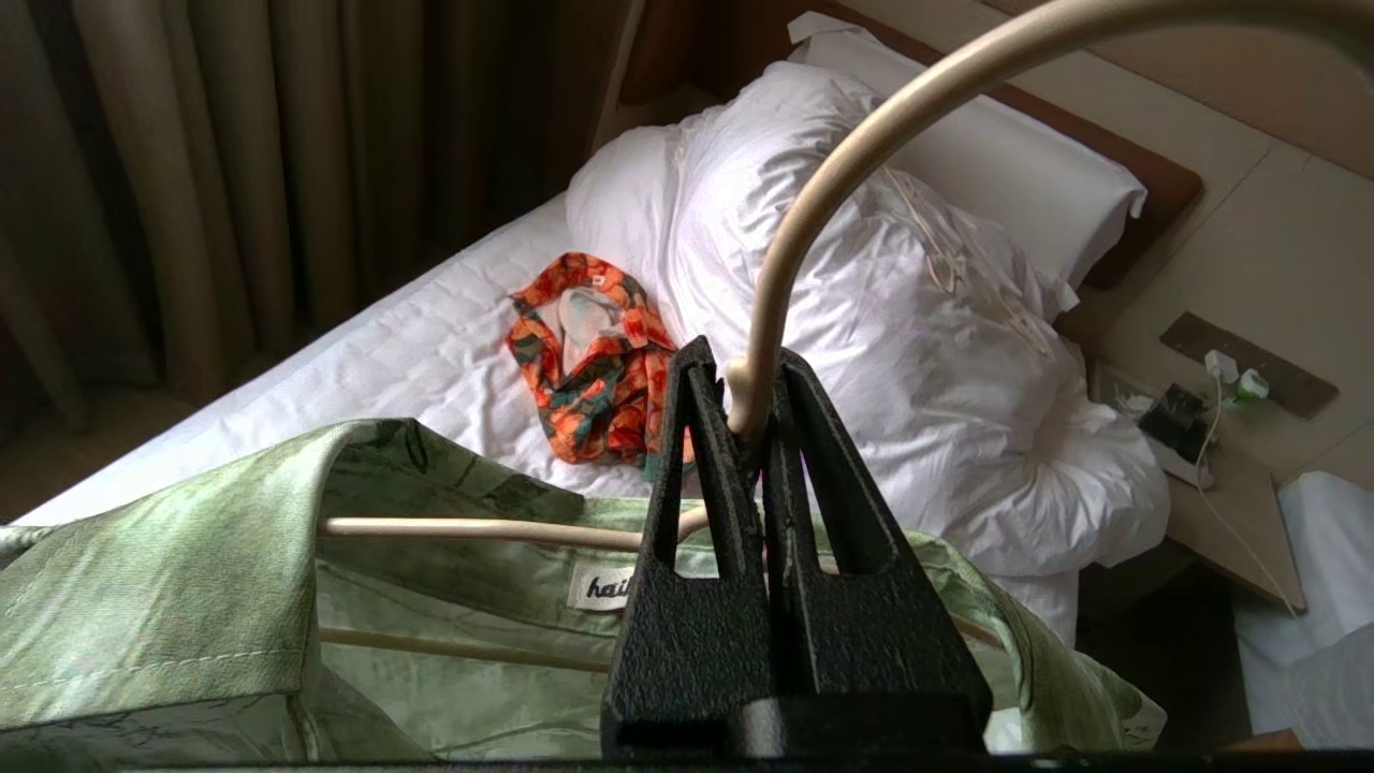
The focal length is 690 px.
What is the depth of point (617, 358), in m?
0.979
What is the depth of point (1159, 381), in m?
1.626
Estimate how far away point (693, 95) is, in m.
1.610
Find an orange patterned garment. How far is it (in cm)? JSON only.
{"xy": [590, 366], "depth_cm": 98.0}
